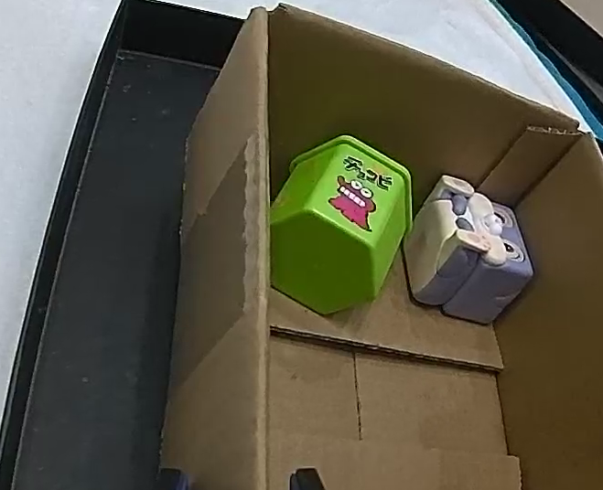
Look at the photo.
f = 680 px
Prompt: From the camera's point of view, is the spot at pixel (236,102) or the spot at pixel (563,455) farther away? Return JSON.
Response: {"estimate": "spot at pixel (563,455)"}

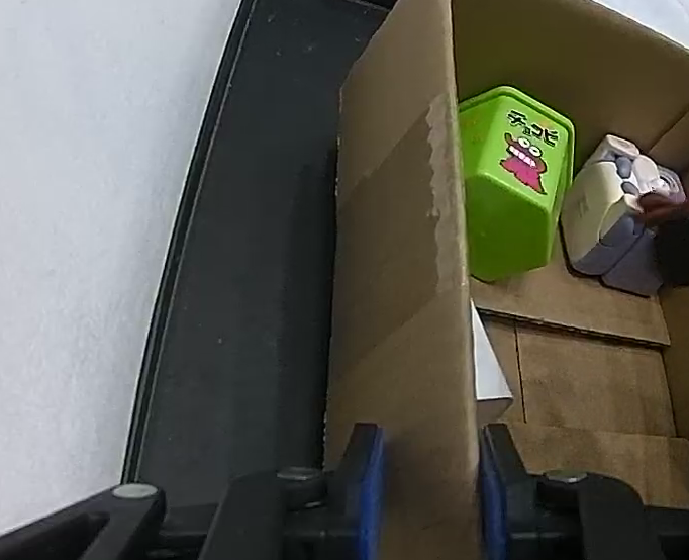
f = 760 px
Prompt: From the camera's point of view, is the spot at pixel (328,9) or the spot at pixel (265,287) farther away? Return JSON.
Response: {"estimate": "spot at pixel (328,9)"}

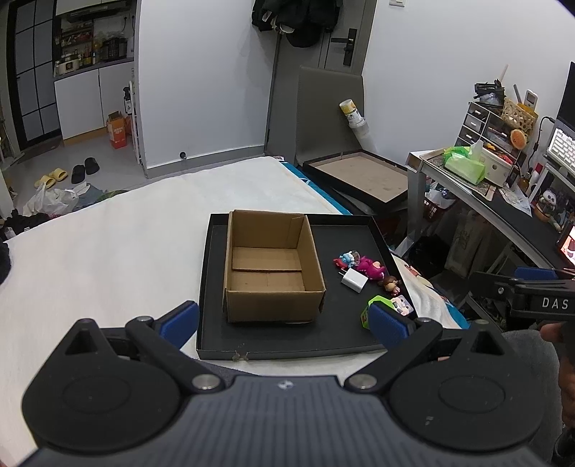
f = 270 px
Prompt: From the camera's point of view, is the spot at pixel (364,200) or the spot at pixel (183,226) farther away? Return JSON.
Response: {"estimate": "spot at pixel (364,200)"}

